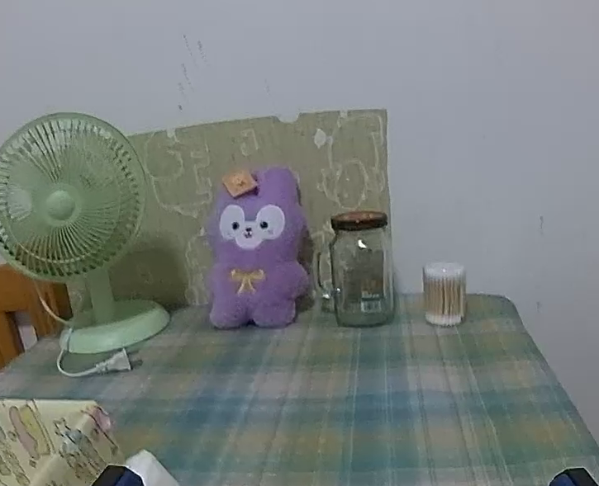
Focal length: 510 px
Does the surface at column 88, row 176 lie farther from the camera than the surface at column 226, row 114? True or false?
False
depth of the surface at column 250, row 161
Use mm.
748 millimeters
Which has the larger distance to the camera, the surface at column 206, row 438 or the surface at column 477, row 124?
The surface at column 477, row 124
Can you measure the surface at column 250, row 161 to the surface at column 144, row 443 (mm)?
448 millimeters
